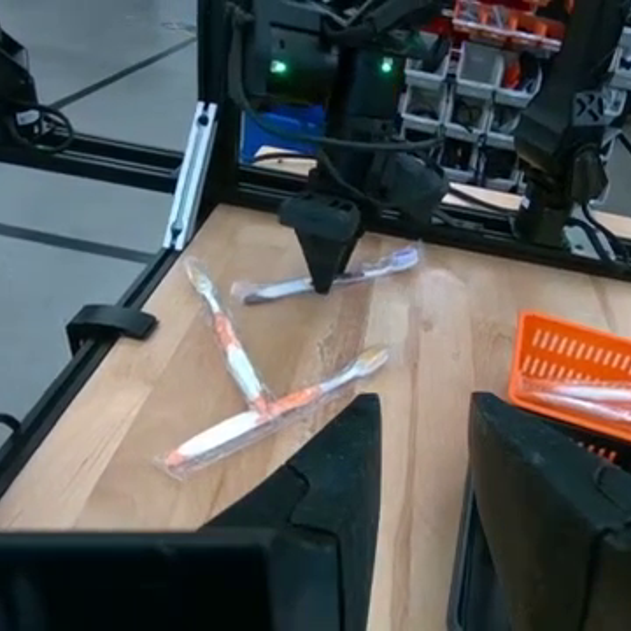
Q: What offset, measured in the gripper's frame, separates the fingertips from the toothbrush at pixel <233, 432> in millimeters? Roughly is fine.
A: left by 97 millimetres; down by 142 millimetres; forward by 219 millimetres
Q: Lateral shift needed to align the end effector with the orange bin at pixel <565, 351> in millimeters? Roughly is fine.
A: right by 143 millimetres
Q: Tell me whether the jaws would still fall short of the orange bin at pixel <565, 351> once pushed 640 millimetres along their axis. (Y/N)
A: N
